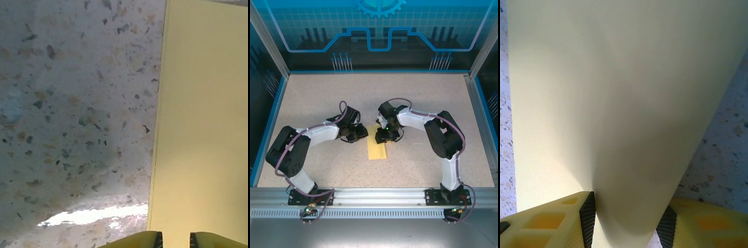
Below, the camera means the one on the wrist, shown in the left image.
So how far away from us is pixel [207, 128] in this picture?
11.8 centimetres.
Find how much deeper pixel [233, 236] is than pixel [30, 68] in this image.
4.1 centimetres.
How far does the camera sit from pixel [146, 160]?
11.3 centimetres.
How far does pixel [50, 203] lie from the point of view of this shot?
10.4 centimetres.
